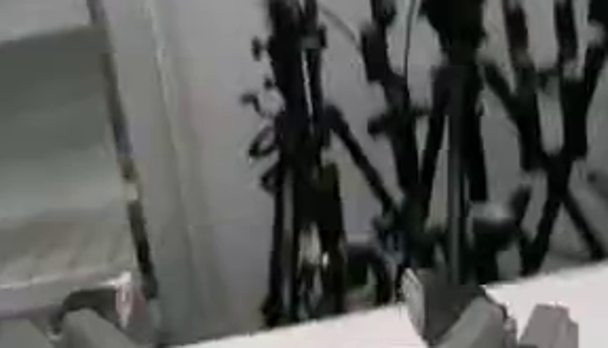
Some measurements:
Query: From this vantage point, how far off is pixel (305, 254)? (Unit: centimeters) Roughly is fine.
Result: Roughly 105 centimeters.
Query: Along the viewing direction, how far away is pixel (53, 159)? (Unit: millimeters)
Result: Approximately 1276 millimeters.
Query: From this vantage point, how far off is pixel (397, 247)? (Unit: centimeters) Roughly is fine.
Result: That's 110 centimeters.
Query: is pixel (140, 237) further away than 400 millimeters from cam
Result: yes
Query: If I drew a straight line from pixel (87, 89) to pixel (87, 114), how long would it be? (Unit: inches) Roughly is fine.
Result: Looks like 2 inches.
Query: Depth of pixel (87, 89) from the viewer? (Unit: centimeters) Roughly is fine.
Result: Pixel (87, 89) sits about 126 centimeters away.
